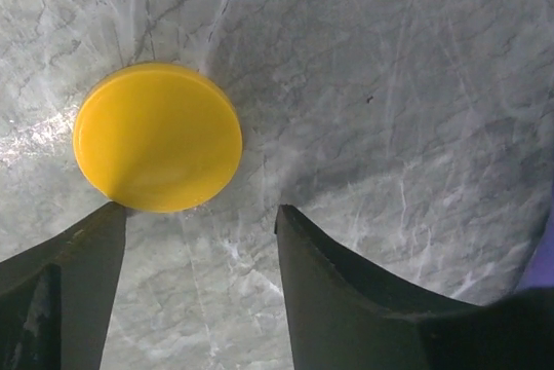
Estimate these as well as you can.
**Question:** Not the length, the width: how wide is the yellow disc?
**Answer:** 4.8 cm

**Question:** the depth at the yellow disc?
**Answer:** 12.6 cm

